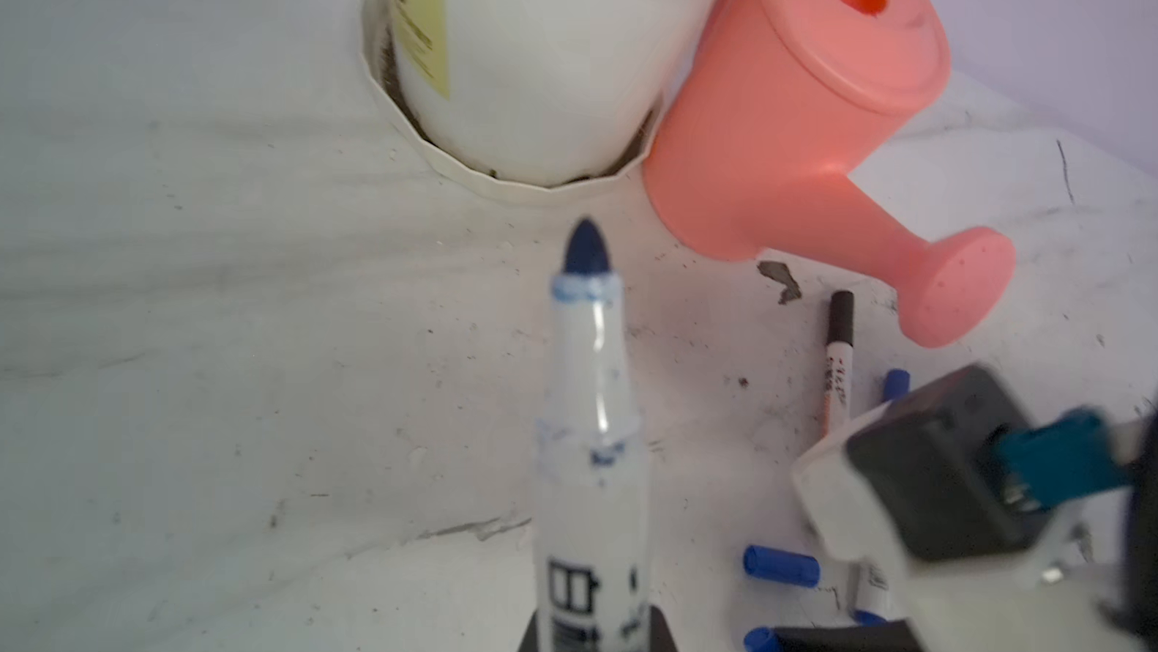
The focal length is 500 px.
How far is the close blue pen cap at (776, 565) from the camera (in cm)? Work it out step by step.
Actual span ≈ 3.8 cm
Edge pixels: (743, 558), (820, 574)
Span in pixels = √((820 − 743)² + (574 − 558)²) = 79 px
Depth = focal length × actual span / span in pixels = 500 × 3.8 / 79 = 24.1 cm
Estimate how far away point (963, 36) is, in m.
0.427
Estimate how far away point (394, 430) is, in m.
0.208
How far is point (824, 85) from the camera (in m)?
0.185
